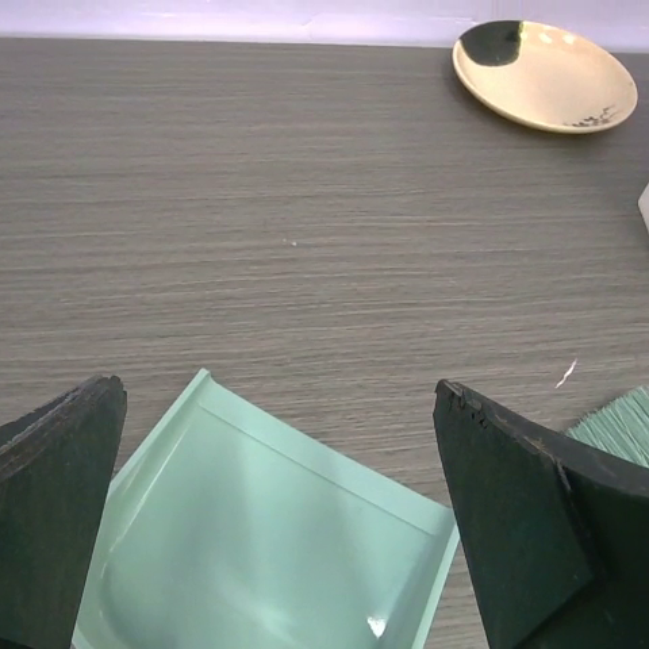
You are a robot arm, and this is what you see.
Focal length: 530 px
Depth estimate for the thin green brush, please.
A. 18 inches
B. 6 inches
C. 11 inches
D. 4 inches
C.
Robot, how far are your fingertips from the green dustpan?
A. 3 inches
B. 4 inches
B.
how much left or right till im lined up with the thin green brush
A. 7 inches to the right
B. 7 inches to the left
A.
